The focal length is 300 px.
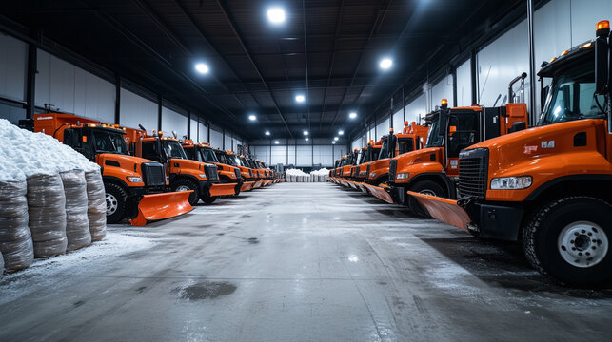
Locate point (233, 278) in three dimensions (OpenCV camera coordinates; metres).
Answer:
(-0.82, 1.22, 3.34)

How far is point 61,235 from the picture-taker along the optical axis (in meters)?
4.00

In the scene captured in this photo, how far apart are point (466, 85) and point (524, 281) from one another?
1072 centimetres

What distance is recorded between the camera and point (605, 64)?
2945mm

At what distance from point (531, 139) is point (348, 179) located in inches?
613

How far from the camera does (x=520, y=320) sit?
2406 mm

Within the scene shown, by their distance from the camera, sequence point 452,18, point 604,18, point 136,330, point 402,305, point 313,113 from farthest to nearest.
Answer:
point 313,113 > point 452,18 > point 604,18 > point 402,305 > point 136,330

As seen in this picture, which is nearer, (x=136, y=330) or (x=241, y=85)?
(x=136, y=330)

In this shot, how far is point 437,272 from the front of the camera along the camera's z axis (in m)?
3.58

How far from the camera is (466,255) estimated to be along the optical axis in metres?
4.36

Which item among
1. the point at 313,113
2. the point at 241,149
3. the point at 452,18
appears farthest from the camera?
the point at 241,149

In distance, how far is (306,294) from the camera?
2904 mm

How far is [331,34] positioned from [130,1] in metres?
7.58

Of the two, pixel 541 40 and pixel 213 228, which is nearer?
pixel 213 228

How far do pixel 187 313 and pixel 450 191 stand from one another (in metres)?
6.67

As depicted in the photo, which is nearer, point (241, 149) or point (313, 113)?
point (313, 113)

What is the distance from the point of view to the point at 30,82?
10.8m

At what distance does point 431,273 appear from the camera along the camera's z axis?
3.54 meters

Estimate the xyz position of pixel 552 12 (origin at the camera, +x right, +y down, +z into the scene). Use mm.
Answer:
(6369, -4094, 7625)

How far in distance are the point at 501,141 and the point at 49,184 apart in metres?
5.78

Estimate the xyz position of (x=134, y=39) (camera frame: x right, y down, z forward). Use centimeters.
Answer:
(-727, -559, 1252)

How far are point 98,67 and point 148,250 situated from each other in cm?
1392

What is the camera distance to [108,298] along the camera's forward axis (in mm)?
2820
